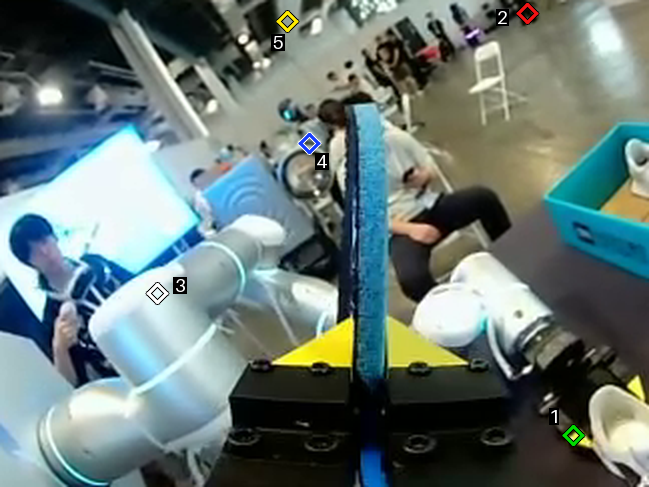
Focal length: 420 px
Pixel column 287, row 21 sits 6.92 metres from the camera.
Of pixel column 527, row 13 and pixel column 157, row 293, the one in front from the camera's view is pixel column 157, row 293.
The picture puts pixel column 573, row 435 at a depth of 0.47 metres.
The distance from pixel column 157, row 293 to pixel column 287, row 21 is 7.69 metres.
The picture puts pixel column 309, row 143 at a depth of 3.46 metres.
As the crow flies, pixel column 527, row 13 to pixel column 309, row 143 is 5.39 metres.
